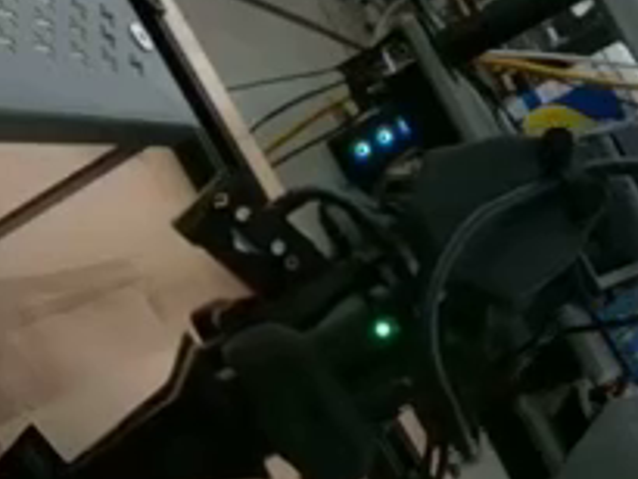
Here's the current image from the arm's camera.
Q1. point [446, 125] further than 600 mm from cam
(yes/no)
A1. yes

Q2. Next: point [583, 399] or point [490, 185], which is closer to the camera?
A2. point [490, 185]

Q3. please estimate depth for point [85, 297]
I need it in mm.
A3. about 546 mm

